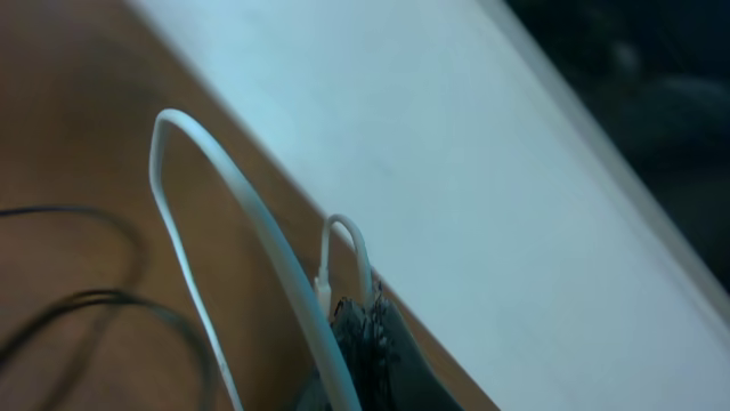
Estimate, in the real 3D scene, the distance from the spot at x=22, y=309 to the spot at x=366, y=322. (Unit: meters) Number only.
0.382

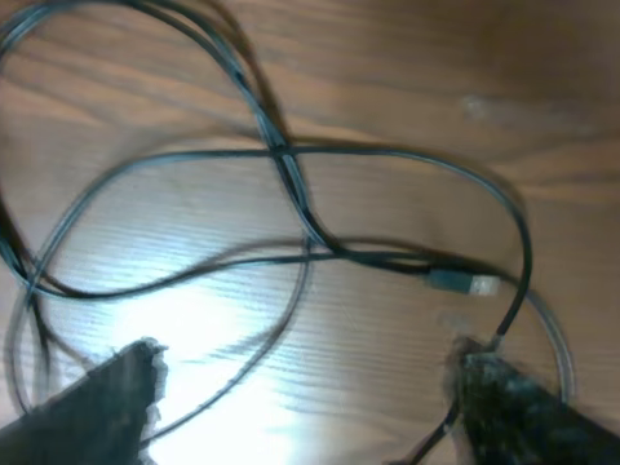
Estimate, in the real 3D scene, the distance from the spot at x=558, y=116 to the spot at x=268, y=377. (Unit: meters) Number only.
0.237

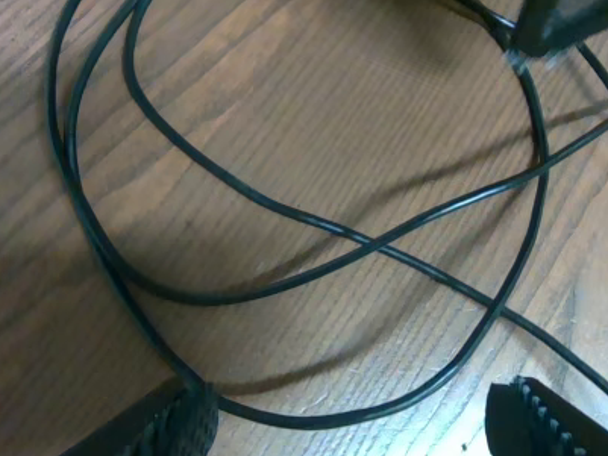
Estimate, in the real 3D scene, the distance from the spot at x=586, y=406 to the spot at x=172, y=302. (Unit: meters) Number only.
0.189

